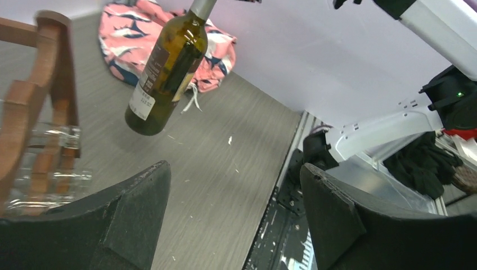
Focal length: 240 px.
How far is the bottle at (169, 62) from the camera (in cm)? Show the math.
Actual size ≈ 7.0 cm
Endpoints: (150, 54), (194, 74)
Apparent size = √((194 - 150)² + (74 - 54)²) = 48 px
Depth = focal length · actual size / apparent size = 240 · 7.0 / 48 = 35.0 cm
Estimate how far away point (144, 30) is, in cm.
72.6
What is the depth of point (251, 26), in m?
0.755
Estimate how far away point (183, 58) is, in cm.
35.3
